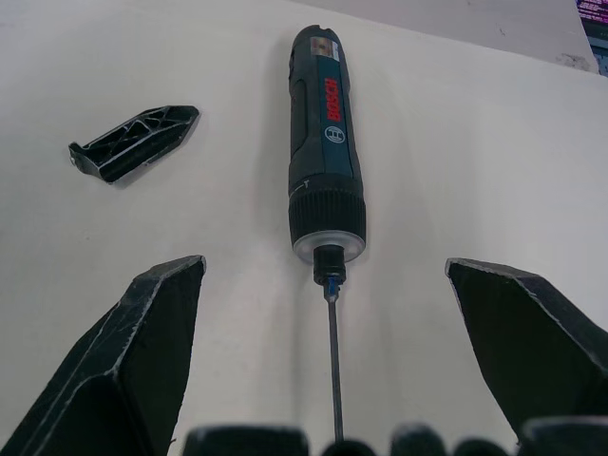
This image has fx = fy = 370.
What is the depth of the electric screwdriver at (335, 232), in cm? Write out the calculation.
True span ≈ 3.3 cm
Opposite edges: (290, 232), (366, 232)
Span in pixels = 366 − 290 = 76 px
Distance from the camera = focal length × true span ÷ span in pixels = 370 × 3.3 ÷ 76 = 16.1 cm
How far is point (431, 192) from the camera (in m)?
0.205
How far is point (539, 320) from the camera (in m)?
0.067
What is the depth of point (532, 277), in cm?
7.4
